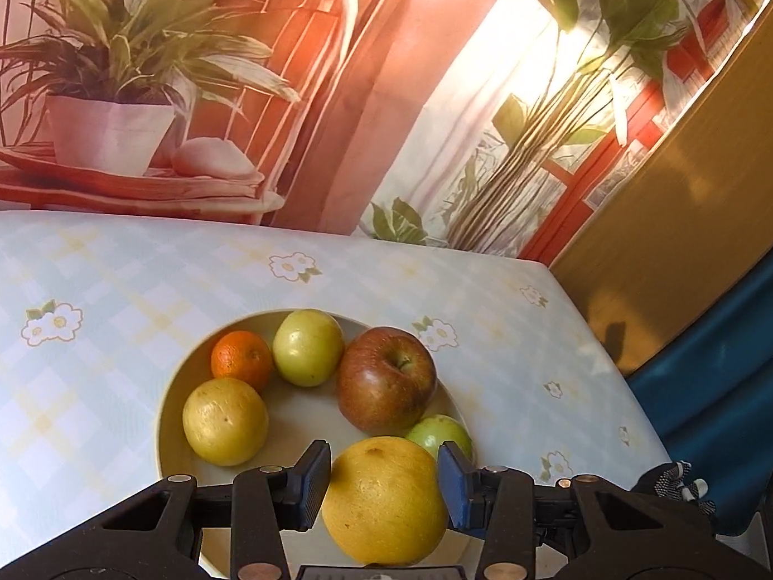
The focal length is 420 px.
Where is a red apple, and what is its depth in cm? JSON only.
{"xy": [387, 377], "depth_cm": 23.5}
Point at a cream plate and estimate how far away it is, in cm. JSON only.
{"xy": [173, 421], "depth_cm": 19.7}
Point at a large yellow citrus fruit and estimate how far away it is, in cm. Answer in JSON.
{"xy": [384, 502], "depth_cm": 14.5}
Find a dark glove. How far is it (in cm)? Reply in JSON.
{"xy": [675, 479], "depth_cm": 36.3}
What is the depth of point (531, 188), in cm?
54.6
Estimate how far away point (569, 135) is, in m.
0.474
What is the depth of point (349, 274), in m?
0.370
